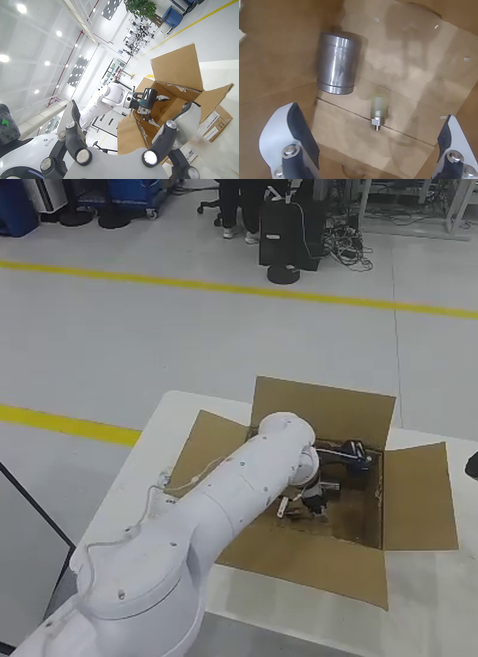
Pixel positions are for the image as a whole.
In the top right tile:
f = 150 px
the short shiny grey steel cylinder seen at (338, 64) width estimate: 5.2 centimetres
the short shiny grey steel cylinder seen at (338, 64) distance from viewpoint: 17.5 centimetres
